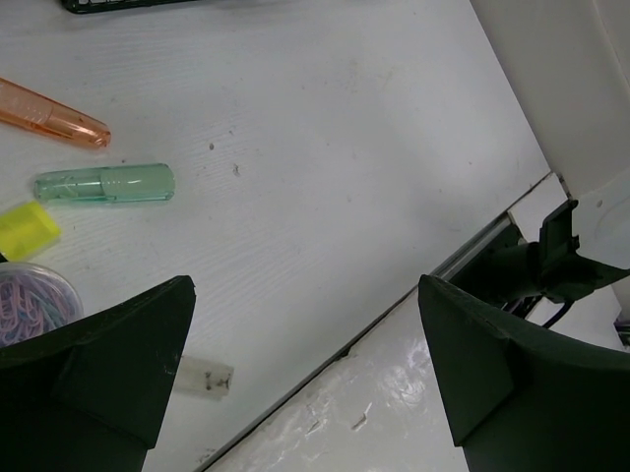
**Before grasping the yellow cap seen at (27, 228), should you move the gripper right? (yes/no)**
No

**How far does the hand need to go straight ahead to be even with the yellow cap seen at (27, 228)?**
6.7cm or so.

